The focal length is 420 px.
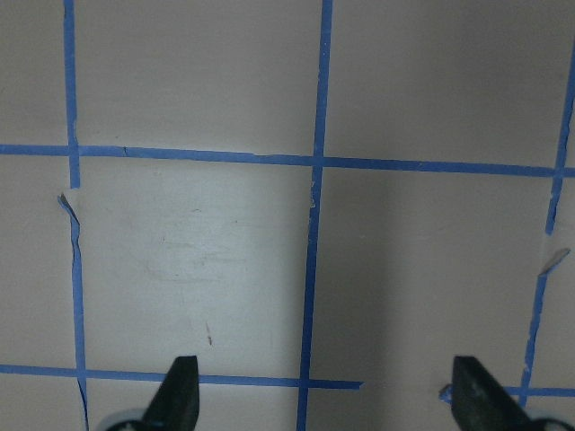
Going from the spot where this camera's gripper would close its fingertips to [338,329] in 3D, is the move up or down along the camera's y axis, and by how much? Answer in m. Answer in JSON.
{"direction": "down", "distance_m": 0.065}

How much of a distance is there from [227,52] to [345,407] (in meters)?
0.392

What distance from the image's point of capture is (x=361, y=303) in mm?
439

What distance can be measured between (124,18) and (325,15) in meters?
0.190

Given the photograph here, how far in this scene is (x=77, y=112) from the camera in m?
0.406

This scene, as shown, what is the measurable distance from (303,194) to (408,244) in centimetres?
12.0

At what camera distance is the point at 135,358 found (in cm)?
44.9

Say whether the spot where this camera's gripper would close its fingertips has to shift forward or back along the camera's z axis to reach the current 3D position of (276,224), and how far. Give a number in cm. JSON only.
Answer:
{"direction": "forward", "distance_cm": 26.4}

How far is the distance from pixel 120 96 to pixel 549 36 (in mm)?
415

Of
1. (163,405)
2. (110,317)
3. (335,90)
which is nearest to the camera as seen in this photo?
(163,405)

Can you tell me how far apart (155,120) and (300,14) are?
172mm

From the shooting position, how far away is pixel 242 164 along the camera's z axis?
415mm

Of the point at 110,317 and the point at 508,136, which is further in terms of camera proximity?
the point at 110,317

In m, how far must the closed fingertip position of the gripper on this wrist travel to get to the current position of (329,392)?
0.327

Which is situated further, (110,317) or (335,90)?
(110,317)

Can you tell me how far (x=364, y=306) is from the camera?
43.9cm

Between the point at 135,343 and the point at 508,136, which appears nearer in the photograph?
the point at 508,136

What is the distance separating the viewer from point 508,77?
0.400 m

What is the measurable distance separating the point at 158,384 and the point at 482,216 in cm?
38.8

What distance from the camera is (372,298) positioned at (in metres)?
0.438

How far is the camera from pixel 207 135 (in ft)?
1.344

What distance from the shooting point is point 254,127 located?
0.408 m

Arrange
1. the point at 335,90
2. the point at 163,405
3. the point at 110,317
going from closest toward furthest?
1. the point at 163,405
2. the point at 335,90
3. the point at 110,317

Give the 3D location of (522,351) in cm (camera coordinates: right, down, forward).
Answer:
(24.9, 14.8, 44.7)

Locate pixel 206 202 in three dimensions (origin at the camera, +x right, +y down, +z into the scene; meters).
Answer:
(-0.086, -0.012, 0.421)

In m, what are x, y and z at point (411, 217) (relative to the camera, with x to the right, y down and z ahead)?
(0.122, 0.003, 0.423)

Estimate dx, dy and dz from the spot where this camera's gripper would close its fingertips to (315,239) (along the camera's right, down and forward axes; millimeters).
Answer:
(13, -33, 267)
